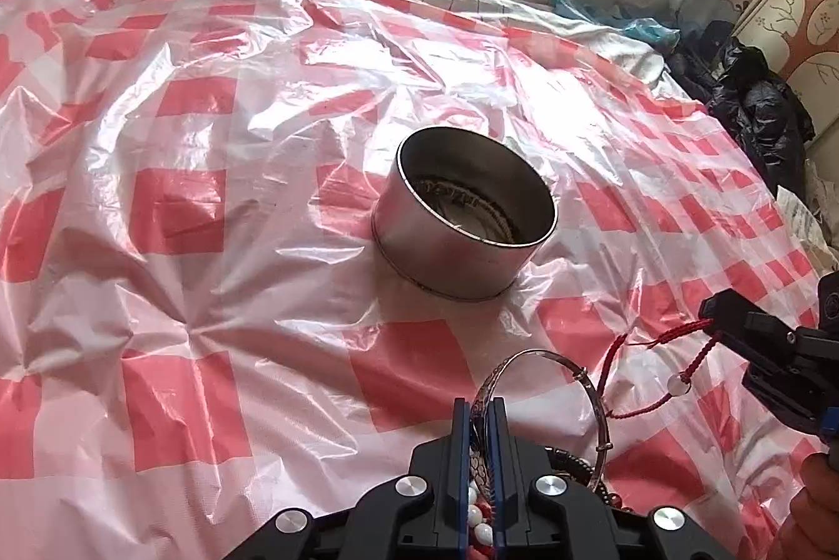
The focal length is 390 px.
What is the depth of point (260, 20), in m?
0.28
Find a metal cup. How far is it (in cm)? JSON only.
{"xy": [462, 211], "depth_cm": 24.9}
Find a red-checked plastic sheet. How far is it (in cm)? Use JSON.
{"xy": [201, 349], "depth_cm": 14.1}
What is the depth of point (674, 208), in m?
0.42
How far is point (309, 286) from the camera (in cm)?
17.4
